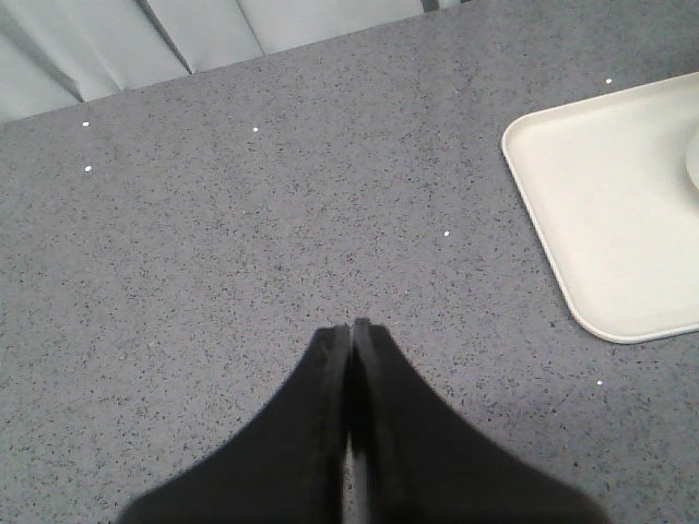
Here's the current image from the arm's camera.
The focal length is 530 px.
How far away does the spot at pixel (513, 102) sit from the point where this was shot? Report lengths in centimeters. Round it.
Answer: It's about 51 centimeters away.
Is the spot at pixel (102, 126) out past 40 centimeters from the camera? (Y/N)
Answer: Y.
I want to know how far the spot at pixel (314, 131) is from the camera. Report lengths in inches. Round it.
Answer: Estimated at 21 inches.
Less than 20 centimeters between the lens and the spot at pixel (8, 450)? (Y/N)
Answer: N.
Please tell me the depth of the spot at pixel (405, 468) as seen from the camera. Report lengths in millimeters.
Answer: Depth: 66 millimeters.
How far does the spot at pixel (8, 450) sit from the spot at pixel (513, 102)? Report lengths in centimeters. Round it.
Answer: They're about 52 centimeters apart.
